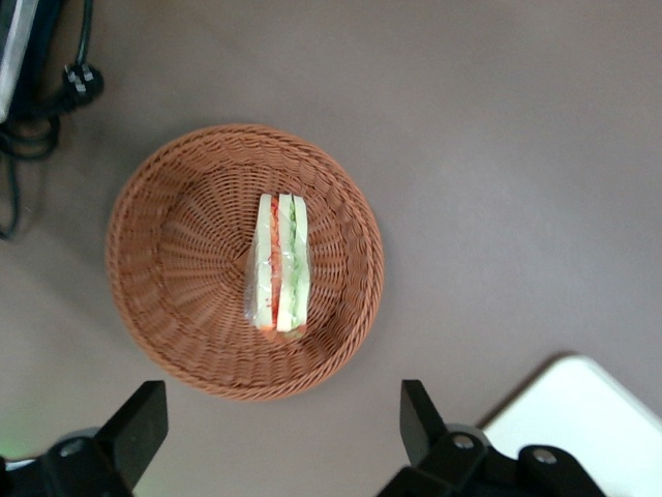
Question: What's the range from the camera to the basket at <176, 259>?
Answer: roughly 18.1 inches

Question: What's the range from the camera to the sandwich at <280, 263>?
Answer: roughly 14.7 inches

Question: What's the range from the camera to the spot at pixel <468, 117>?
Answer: roughly 17.0 inches

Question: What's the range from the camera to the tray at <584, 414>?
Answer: roughly 18.9 inches

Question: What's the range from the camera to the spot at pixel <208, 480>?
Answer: roughly 20.8 inches

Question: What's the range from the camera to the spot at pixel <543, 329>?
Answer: roughly 18.4 inches

